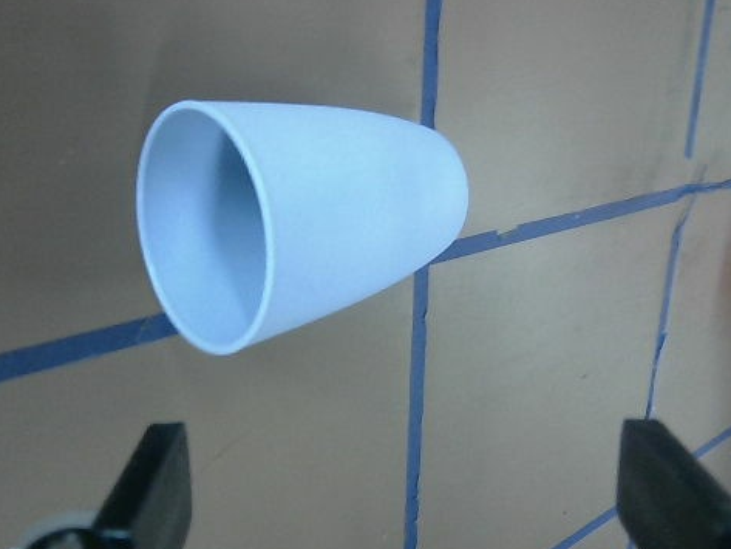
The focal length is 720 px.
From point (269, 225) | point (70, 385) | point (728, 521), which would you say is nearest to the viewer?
point (728, 521)

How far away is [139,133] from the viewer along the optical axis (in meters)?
0.249

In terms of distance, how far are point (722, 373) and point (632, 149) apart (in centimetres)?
27.3

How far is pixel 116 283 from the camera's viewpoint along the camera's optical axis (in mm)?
258

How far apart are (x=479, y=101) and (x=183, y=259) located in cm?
17.2

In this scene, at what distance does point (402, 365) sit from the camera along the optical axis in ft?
1.194

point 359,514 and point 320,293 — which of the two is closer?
point 320,293

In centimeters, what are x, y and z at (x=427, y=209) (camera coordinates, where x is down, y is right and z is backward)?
(-2.4, 2.2, -26.3)

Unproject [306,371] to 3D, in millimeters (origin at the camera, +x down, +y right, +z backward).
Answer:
(44, -26, -325)

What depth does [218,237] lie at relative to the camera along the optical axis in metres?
0.263

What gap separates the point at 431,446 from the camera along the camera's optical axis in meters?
0.395

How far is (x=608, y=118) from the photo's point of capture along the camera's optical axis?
1.379 feet

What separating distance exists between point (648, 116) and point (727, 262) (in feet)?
0.608

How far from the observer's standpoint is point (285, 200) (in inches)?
8.16

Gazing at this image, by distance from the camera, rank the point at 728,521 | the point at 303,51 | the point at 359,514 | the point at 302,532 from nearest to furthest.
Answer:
the point at 728,521 < the point at 303,51 < the point at 302,532 < the point at 359,514

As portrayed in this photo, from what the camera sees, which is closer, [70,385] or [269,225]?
[269,225]

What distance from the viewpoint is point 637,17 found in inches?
16.27

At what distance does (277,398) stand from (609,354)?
266mm

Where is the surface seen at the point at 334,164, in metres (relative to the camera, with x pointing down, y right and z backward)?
(-0.034, -0.010, -0.225)

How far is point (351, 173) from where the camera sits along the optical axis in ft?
0.757

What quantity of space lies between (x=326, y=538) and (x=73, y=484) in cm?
14.0

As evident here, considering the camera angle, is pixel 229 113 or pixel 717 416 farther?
pixel 717 416

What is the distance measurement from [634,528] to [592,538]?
447 millimetres
